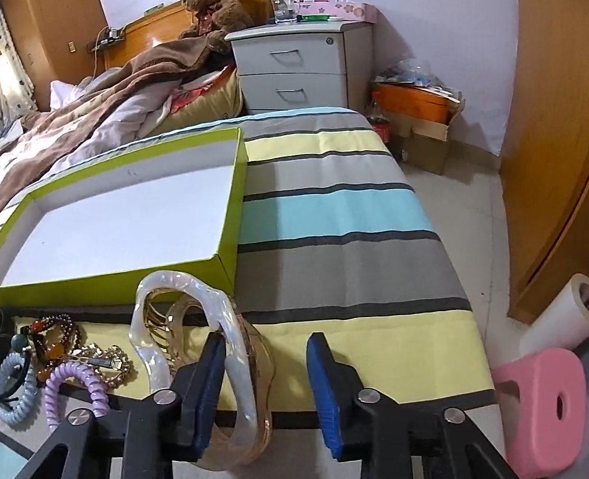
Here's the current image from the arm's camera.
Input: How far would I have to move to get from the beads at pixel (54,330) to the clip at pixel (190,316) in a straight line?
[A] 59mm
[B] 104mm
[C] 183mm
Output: B
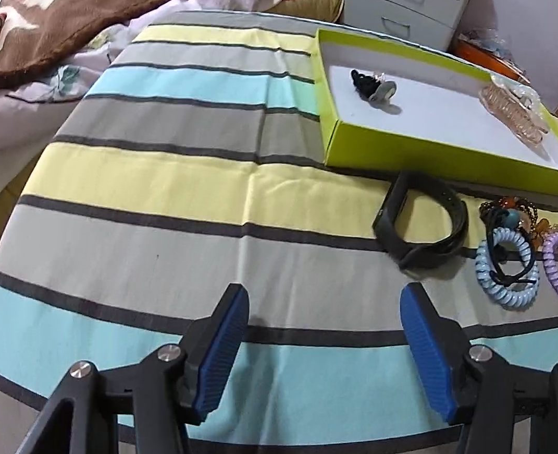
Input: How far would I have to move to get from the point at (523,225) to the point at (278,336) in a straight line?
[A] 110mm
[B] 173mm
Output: B
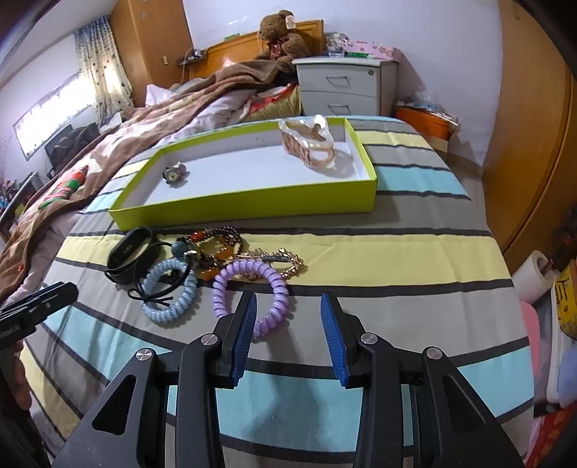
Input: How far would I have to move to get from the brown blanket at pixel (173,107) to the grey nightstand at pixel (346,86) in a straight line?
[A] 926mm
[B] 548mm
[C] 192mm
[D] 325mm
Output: A
